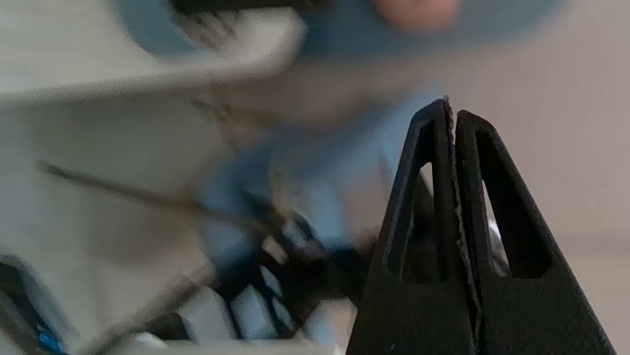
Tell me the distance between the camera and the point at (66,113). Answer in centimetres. The camera is 131.4 centimeters from the point at (66,113).
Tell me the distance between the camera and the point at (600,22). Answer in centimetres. The camera is 109.3 centimeters from the point at (600,22).
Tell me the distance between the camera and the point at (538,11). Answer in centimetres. The camera is 115.1 centimeters from the point at (538,11).
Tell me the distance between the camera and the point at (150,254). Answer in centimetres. The camera is 152.0 centimeters from the point at (150,254).
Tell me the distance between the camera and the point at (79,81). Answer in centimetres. The camera is 44.1 centimeters from the point at (79,81).
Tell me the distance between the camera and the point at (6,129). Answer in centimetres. The camera is 120.2 centimeters from the point at (6,129).
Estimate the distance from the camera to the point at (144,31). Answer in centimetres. Roughly 48.4 centimeters from the viewpoint.
